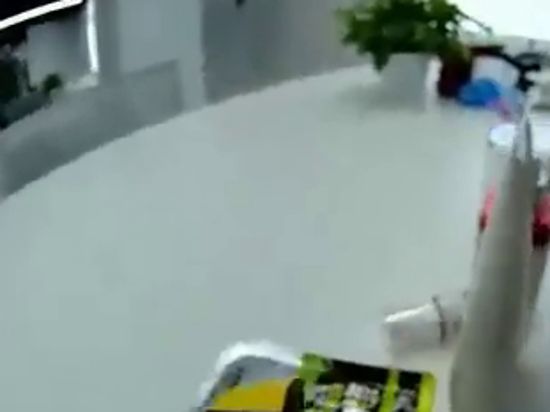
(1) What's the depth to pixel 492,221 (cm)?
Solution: ~10.1 centimeters
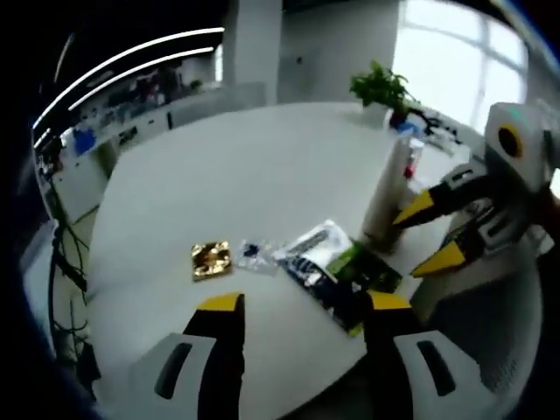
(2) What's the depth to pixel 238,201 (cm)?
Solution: ~34.6 centimeters
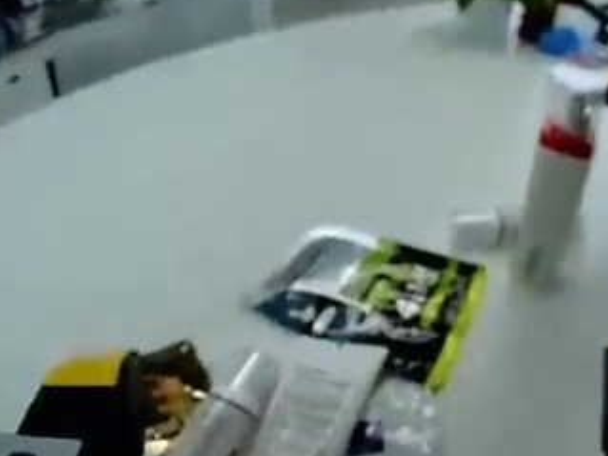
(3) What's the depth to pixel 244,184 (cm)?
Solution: ~44.1 centimeters
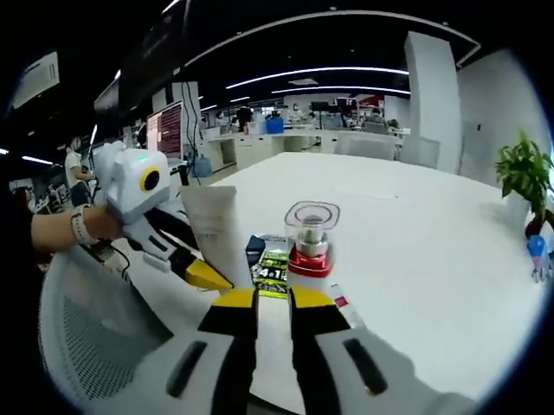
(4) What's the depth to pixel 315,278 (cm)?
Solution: ~13.4 centimeters
